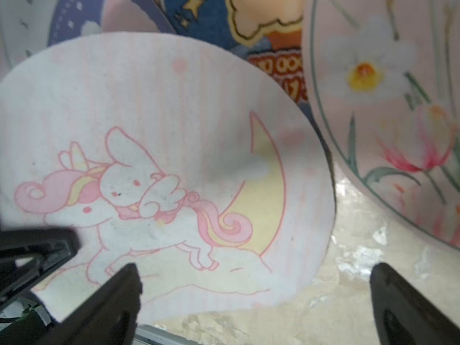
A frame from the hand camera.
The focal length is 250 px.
1. How far forward of the tool tip is the thin pale-pink round unicorn coaster at column 155, row 169, along the tool axis?
Roughly 4.7 centimeters.
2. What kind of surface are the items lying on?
A light beige, speckled surface
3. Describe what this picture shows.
A close-up from a gripper camera shows a pale round piece with a cartoon unicorn and a crescent moon, next to another with flowers and some colourful printed items, on a light speckled surface.
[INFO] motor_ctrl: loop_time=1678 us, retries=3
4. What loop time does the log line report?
The log line reports a loop time of 1678 us.
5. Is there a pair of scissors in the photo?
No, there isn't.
